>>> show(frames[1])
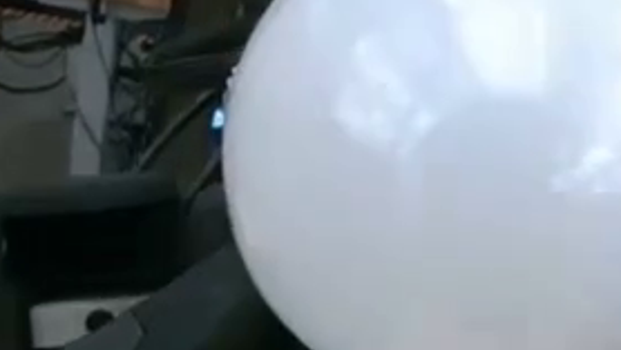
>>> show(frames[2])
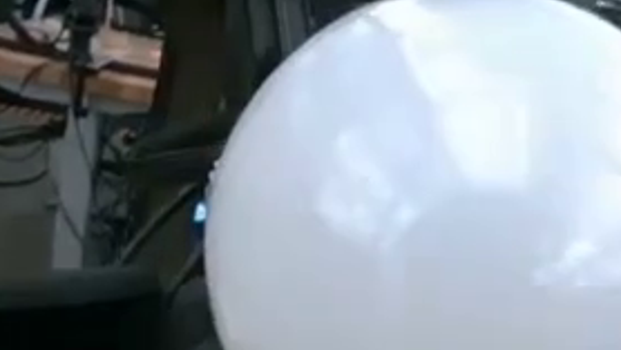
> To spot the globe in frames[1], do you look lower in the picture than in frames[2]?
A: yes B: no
B
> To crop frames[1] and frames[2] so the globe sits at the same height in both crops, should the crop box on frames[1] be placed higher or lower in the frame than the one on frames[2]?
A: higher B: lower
A
